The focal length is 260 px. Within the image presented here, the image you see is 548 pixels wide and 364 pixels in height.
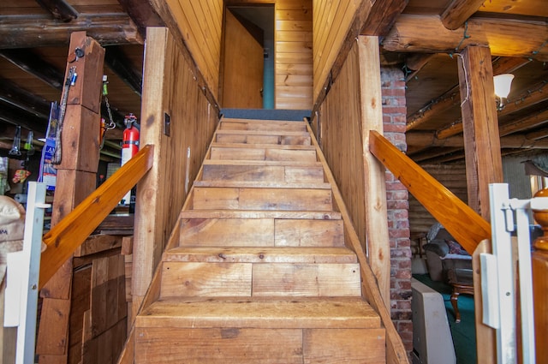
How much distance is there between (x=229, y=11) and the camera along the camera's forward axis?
4.70 meters

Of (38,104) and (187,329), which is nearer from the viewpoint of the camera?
(187,329)

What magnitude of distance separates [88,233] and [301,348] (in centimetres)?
87

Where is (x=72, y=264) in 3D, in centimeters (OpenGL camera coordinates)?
(-95, -39, -123)

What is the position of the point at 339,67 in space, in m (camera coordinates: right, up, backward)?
(0.46, 0.80, -1.82)

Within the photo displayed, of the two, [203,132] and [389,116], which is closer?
[389,116]

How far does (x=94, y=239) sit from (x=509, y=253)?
1.67 m

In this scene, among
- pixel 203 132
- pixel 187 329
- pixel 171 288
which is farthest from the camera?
pixel 203 132

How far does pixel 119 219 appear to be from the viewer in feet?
5.16

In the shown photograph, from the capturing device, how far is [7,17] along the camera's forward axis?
157 centimetres

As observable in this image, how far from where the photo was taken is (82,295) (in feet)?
4.20

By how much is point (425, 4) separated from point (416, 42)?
21cm

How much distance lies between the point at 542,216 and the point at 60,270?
1.72 metres

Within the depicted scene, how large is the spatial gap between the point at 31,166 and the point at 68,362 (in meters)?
7.10

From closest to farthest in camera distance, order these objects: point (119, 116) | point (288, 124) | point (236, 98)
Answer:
point (288, 124), point (119, 116), point (236, 98)

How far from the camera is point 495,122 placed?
1644 millimetres

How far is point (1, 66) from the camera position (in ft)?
7.69

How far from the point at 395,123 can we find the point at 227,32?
3.81m

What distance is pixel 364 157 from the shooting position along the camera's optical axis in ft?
4.31

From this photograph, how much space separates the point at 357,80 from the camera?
56.1 inches

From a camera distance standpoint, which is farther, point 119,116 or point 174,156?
point 119,116

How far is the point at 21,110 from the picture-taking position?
3.72 metres

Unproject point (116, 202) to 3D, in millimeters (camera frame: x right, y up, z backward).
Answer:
(-614, -80, -1010)
